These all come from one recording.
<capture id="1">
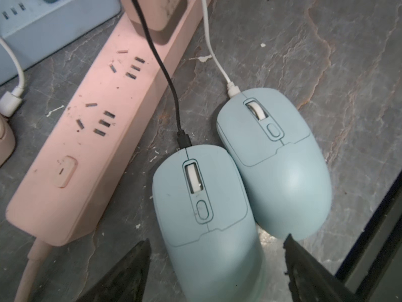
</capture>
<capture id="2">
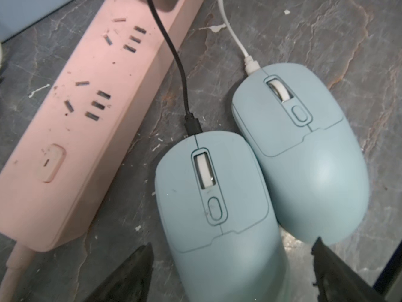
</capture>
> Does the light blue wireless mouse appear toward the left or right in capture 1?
Right
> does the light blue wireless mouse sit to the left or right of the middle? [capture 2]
Right
